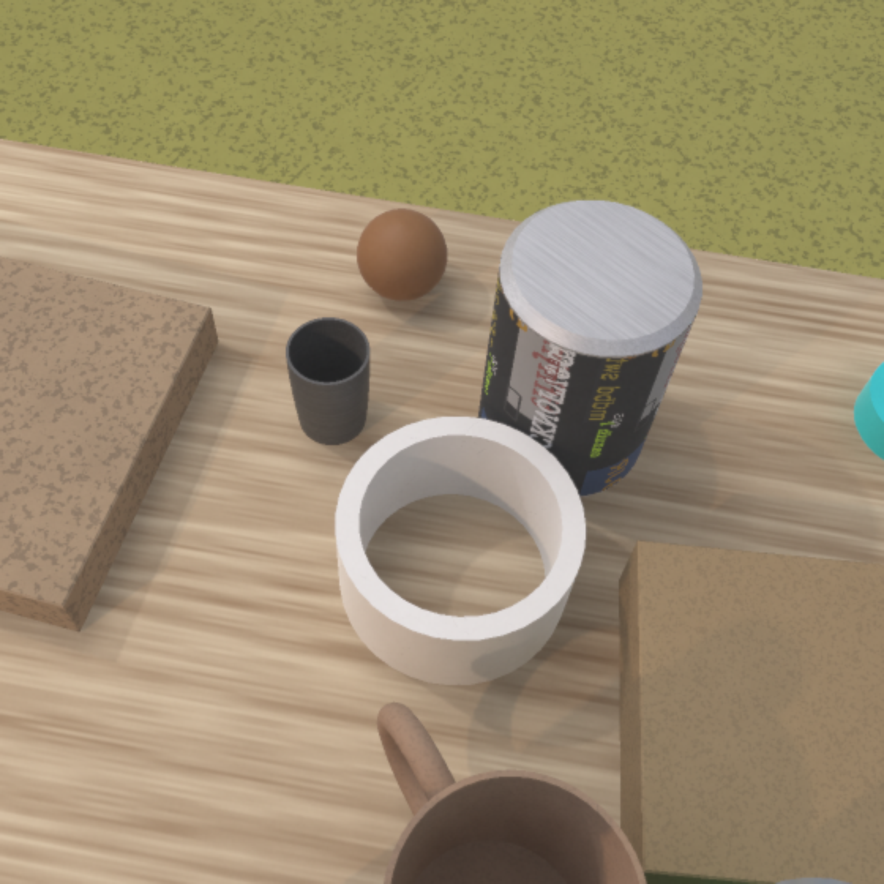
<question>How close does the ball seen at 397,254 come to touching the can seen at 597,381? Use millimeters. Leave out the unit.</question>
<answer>51</answer>
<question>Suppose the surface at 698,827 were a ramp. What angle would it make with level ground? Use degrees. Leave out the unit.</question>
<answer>0</answer>
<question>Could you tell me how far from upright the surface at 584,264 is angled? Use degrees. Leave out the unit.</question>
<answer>90</answer>
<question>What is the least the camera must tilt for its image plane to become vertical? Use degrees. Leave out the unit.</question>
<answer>58</answer>
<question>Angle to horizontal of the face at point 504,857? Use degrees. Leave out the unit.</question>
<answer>0</answer>
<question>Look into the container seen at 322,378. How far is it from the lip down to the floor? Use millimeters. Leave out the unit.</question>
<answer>43</answer>
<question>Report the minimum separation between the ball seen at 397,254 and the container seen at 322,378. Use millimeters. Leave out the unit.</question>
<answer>45</answer>
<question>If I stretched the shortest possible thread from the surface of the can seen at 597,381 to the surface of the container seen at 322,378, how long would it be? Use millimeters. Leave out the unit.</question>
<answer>47</answer>
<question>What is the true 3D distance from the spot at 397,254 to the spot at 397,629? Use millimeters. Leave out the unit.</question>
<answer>180</answer>
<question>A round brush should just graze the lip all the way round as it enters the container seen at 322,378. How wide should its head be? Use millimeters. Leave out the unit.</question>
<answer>32</answer>
